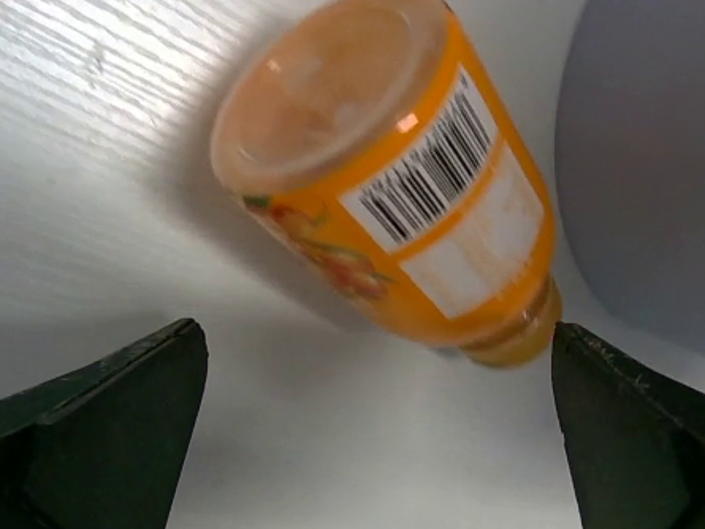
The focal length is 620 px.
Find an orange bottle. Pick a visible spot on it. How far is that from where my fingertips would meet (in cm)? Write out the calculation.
Where the fingertips would meet: pixel (375, 335), depth ≈ 14.9 cm
Orange bottle: pixel (369, 144), depth ≈ 11.7 cm
Forward = object depth - fingertip depth = 11.7 - 14.9 = -3.2 cm
Right of the fingertips ≈ 0.0 cm
Down from the fingertips ≈ -3.9 cm
Total distance = √(forward² + right² + down²) = √((-3.2)² + 0.0² + (-3.9)²) = 5.0 cm
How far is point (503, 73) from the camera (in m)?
0.21
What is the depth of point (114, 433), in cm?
10.3
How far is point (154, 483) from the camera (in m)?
0.12
